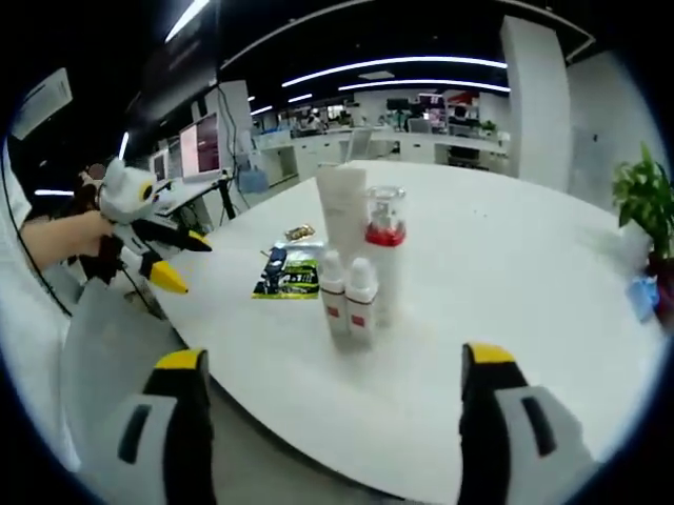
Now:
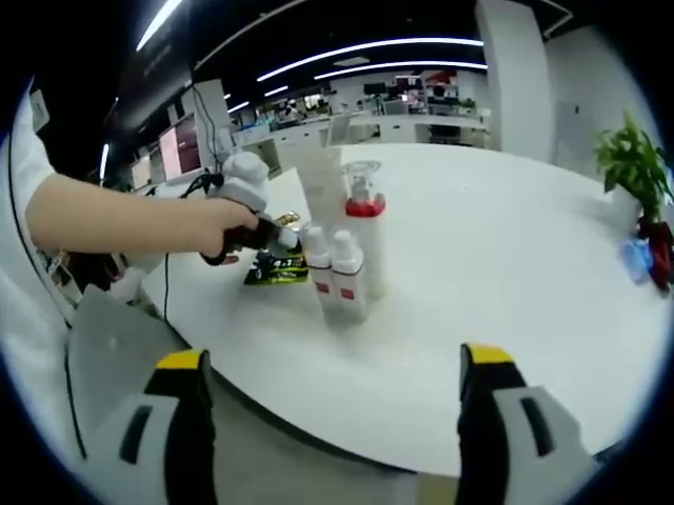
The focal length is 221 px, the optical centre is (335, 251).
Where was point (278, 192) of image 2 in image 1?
[294, 203]
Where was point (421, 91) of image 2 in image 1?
[443, 110]
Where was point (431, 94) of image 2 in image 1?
[452, 114]
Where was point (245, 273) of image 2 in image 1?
[253, 285]
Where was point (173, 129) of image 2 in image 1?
[194, 127]
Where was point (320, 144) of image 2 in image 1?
[340, 156]
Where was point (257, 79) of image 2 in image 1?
[282, 84]
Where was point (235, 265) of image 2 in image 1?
[243, 275]
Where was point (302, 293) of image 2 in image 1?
[311, 311]
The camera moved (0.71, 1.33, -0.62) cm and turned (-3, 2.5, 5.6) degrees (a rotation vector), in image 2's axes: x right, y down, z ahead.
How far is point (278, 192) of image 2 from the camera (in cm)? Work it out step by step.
Same point in image 1: (294, 203)
Lens distortion: small
With the camera's turn undone = (294, 203) rotated by (3, -2.5, -5.6) degrees = (278, 195)
Shift in y = 195 − 192 = 3 px, too small to triangulate
Depth by eye ≈ 69.4 cm
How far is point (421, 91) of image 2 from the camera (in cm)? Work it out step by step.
Same point in image 1: (443, 110)
Lens distortion: too large to triangulate
Depth by eye ≈ 351.3 cm
